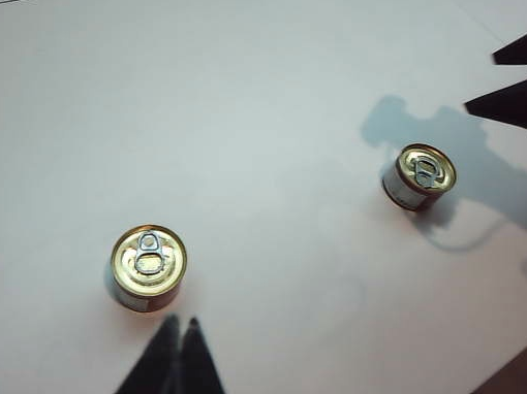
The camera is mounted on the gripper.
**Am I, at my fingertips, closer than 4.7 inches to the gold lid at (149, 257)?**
no

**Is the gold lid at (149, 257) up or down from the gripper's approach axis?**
down

